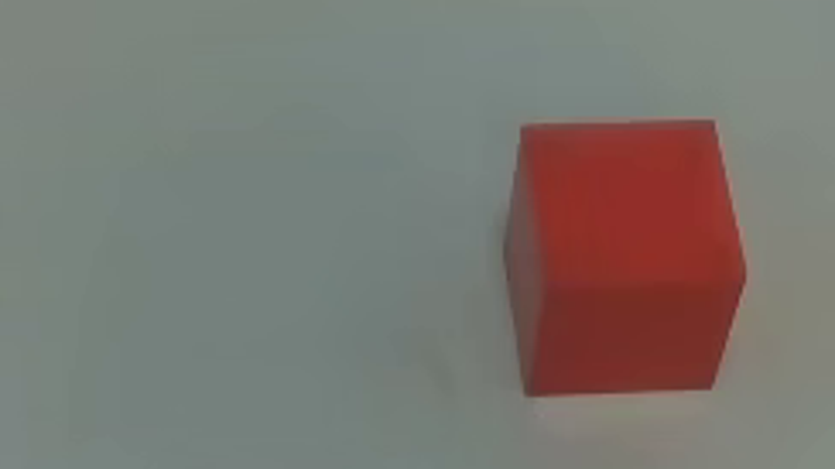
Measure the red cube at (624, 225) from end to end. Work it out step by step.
Physical size ≈ 5.3 cm
Endpoints: (621, 125), (629, 392)
Size in the image = √((629 - 621)² + (392 - 125)²) = 267 px
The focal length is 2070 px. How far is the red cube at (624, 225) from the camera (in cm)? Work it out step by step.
Depth = focal length × physical size / size in the image = 2070 × 5.3 / 267 = 41.1 cm
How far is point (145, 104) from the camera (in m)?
0.454
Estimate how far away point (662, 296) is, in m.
0.388
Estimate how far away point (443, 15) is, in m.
0.475
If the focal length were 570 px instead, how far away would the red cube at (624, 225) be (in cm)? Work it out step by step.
Depth = focal length × physical size / size in the image = 570 × 5.3 / 267 = 11.3 cm
